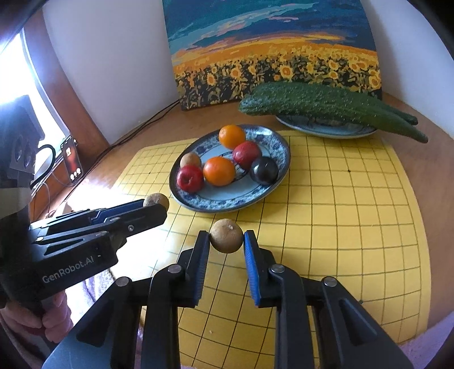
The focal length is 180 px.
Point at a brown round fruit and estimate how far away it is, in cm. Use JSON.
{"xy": [226, 233], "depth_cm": 11.5}
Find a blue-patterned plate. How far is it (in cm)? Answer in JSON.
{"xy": [325, 128], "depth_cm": 20.7}
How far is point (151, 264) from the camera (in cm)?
15.8
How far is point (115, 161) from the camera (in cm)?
37.1
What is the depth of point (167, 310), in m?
0.05
